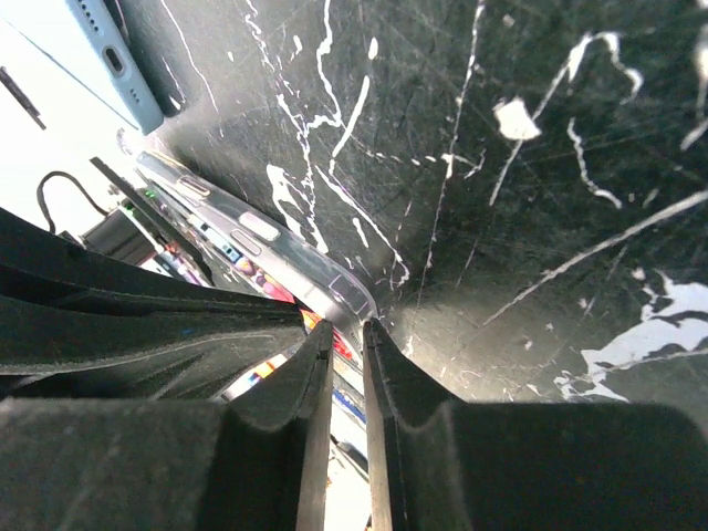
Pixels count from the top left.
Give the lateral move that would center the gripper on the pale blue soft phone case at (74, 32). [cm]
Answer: Estimate: 9.0 cm to the left.
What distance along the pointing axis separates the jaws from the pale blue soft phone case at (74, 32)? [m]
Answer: Something like 0.067 m.
